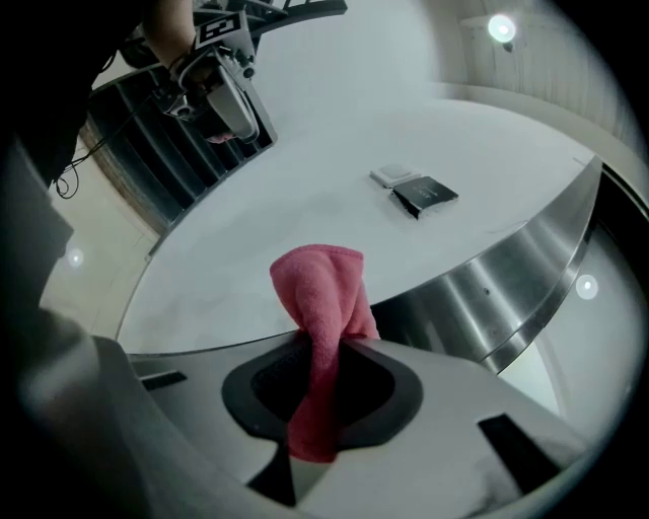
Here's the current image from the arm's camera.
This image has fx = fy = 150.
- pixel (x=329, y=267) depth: 110 millimetres
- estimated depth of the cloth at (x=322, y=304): 99 millimetres
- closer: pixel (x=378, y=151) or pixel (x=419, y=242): Pixel (x=419, y=242)
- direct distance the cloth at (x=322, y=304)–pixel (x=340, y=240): 143 millimetres
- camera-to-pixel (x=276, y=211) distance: 360 millimetres
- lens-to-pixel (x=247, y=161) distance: 1226 millimetres
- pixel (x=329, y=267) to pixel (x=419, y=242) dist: 141 millimetres
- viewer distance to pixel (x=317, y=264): 108 millimetres
